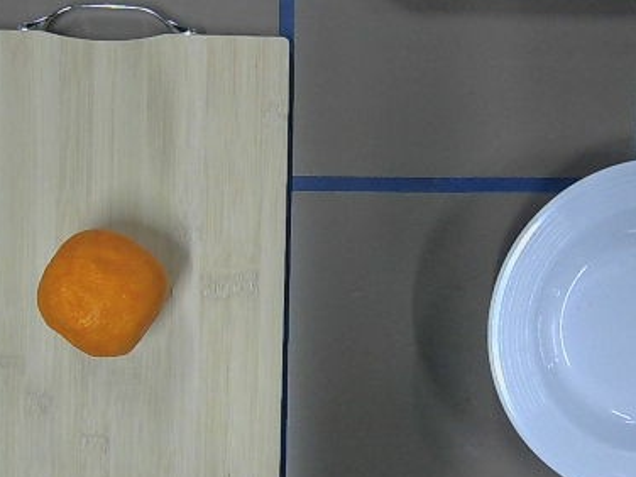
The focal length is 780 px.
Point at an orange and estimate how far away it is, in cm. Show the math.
Location: (102, 290)
Edge pixels: (65, 341), (137, 242)
Size in the image = √((137 - 65)² + (341 - 242)²) = 122 px
Real size ≈ 7.0 cm
Depth = focal length · real size / size in the image = 780 · 7.0 / 122 = 44.8 cm
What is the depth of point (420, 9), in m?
0.51
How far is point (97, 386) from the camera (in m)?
0.52
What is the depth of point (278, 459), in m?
0.53
